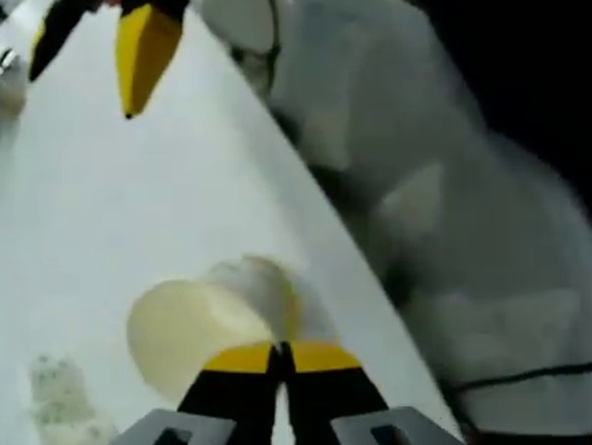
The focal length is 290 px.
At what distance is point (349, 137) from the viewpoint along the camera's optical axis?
10.51 inches

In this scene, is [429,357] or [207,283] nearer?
[207,283]

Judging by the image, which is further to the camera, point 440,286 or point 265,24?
point 265,24

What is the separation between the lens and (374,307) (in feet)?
0.845

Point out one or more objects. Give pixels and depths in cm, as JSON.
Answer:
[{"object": "white table", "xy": [77, 207], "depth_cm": 30.9}, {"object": "cream paper cup", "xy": [195, 329], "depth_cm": 10.2}]

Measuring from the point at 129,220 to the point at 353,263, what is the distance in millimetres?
249

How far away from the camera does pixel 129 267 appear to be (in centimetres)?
28.5

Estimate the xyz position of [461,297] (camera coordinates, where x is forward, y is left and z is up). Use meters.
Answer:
(0.222, -0.145, -0.065)

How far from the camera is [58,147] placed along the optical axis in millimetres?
340

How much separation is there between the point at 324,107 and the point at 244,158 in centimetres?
9.8

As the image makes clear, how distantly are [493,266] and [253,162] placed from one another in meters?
0.244

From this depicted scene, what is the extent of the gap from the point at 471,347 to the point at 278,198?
0.236 metres

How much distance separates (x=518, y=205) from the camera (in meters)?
0.159

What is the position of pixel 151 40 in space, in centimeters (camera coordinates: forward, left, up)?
(10.2, 6.4, 8.2)

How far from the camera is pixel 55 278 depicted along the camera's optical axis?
0.291m

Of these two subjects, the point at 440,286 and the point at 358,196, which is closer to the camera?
the point at 440,286

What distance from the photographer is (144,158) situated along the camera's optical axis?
31.3 centimetres

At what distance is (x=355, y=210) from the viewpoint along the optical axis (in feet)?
1.018
